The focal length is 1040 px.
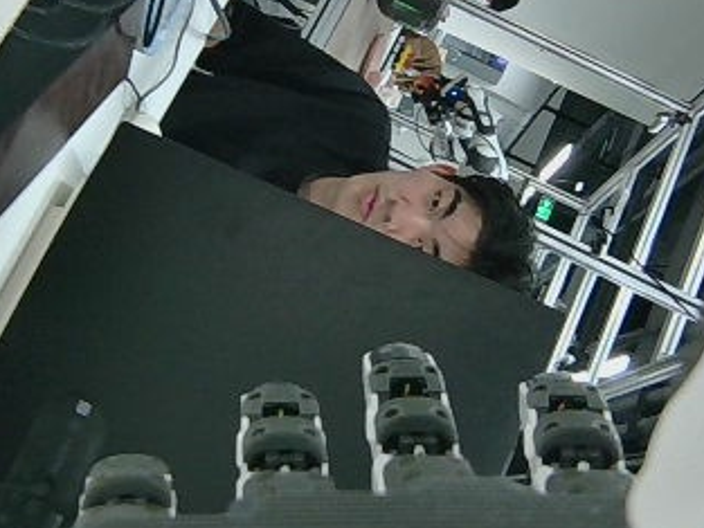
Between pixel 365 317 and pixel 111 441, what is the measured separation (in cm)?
17.0

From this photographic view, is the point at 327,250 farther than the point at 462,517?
Yes

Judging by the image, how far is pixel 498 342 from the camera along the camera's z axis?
639 mm

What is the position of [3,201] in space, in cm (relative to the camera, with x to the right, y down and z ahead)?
(-21.0, -3.8, 62.1)

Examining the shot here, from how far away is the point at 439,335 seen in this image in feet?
2.101

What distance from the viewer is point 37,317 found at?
0.654 m

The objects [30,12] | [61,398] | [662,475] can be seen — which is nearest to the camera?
[662,475]

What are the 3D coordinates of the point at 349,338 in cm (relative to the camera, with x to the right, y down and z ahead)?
(-0.2, 4.5, 64.1)

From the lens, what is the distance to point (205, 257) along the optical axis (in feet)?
2.153

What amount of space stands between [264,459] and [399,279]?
1.490 ft

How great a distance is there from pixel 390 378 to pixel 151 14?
0.598m

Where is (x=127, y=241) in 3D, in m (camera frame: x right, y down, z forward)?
(-0.143, -0.014, 0.662)

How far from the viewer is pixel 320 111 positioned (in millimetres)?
1427

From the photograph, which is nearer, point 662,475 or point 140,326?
point 662,475

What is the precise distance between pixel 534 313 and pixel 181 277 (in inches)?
8.63

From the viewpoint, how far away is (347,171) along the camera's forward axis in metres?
1.413

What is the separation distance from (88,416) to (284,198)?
18.0cm

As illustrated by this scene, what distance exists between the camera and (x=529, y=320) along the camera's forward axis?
64.2 cm

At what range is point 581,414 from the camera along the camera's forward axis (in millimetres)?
201

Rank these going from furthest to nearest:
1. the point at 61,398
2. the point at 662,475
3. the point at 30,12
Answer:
the point at 61,398
the point at 30,12
the point at 662,475

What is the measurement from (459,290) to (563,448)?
45.2cm

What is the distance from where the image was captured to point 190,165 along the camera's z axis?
67.4 cm
